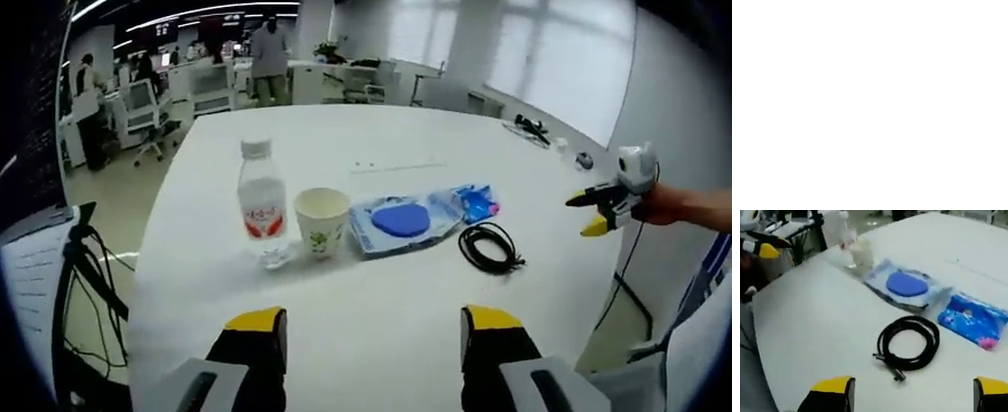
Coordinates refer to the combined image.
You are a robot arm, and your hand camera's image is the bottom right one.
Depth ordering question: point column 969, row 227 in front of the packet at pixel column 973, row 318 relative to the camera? No
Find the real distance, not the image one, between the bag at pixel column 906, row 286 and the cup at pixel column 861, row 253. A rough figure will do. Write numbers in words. One hundred forty-nine millimetres
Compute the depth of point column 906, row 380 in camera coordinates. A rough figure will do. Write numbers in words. Two hundred thirty-eight millimetres
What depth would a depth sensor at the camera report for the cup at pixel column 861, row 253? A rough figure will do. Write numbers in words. Four hundred nineteen millimetres
